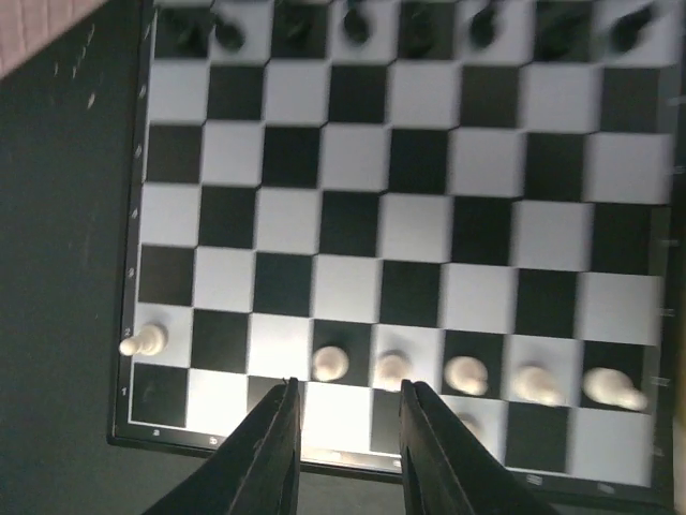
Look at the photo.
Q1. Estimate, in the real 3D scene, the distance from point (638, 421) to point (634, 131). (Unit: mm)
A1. 132

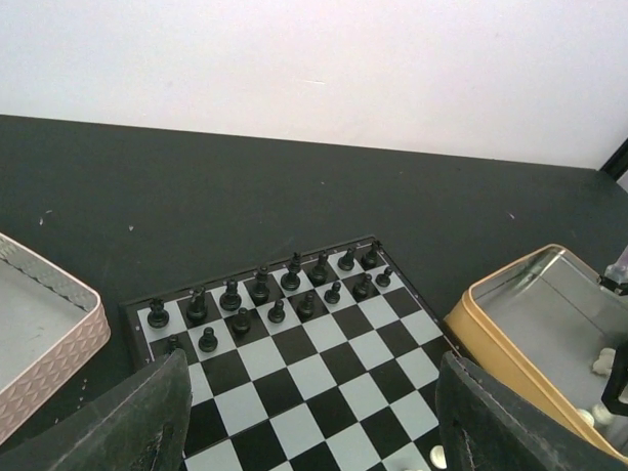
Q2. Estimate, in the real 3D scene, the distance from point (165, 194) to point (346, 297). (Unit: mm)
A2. 244

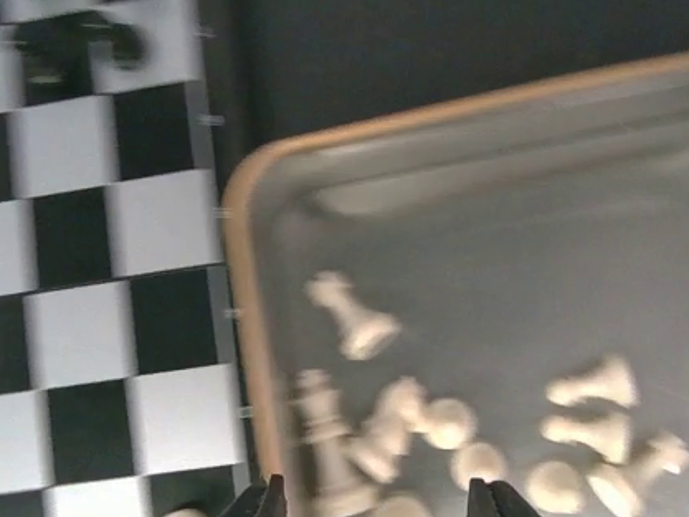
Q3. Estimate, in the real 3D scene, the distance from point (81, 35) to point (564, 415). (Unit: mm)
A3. 205

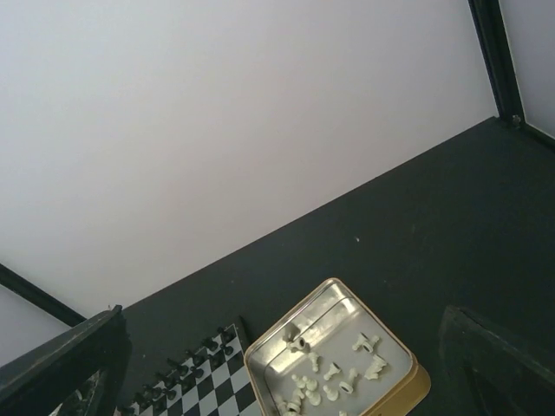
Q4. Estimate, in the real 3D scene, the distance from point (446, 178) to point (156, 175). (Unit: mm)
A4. 574

